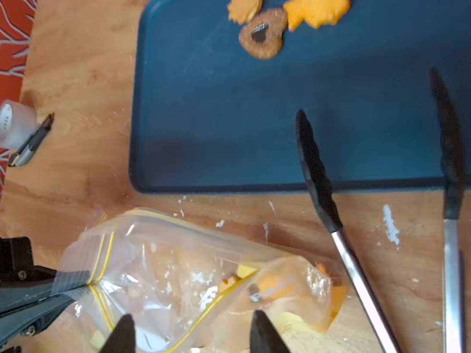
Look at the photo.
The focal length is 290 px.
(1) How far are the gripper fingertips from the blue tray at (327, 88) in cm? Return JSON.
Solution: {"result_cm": 24.3}
